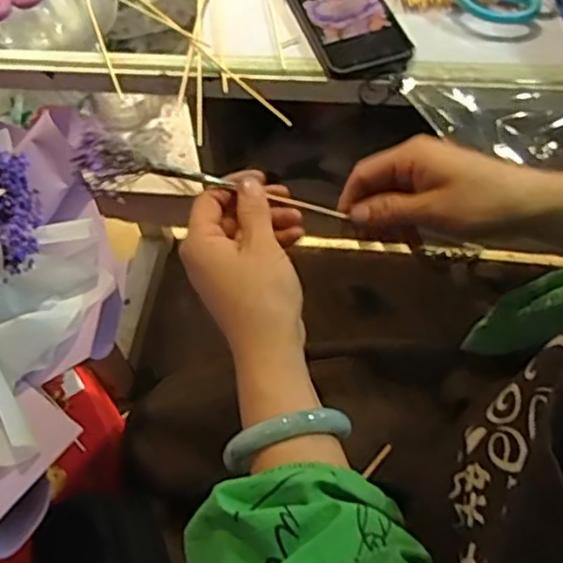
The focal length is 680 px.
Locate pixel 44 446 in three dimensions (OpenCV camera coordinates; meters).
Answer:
(-0.166, 0.116, 0.468)

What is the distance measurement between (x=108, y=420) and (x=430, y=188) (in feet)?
1.673

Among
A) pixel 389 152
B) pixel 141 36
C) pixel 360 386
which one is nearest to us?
pixel 389 152

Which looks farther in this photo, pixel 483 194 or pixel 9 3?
pixel 9 3

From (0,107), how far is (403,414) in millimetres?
578

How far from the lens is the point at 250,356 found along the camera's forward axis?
36.8cm

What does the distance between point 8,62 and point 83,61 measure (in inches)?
2.78

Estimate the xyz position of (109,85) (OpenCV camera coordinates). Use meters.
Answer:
(-0.157, -0.178, 0.617)

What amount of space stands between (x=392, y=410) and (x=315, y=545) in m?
0.183

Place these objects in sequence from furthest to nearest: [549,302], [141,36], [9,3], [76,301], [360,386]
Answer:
[141,36], [9,3], [76,301], [360,386], [549,302]

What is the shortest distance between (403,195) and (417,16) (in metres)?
0.266

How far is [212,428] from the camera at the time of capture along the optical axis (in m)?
0.576

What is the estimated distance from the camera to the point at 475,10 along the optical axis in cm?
61.5

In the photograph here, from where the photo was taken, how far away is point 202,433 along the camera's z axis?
57.9 cm

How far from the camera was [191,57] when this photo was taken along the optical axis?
60.4cm

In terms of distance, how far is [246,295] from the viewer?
1.226 ft

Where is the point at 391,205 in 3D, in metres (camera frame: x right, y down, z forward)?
(0.070, -0.048, 0.438)

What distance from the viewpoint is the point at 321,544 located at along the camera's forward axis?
0.283 m

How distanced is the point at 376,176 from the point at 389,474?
0.187 meters

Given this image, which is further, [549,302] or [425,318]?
[425,318]

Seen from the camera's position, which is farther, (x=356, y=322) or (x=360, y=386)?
(x=356, y=322)

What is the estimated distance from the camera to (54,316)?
52.2cm

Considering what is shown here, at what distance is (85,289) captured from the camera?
568mm
